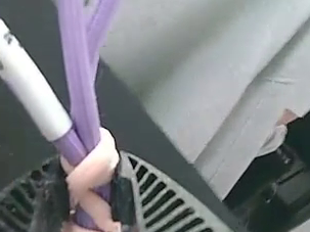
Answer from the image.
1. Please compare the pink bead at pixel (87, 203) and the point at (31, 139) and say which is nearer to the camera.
The pink bead at pixel (87, 203)
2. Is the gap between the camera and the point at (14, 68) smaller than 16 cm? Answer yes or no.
Yes
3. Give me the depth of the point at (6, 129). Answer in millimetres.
376 mm
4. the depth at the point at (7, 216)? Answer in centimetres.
9.6 cm
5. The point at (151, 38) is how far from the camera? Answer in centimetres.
67.8 cm
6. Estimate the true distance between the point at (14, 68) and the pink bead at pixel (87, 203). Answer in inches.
1.6 in
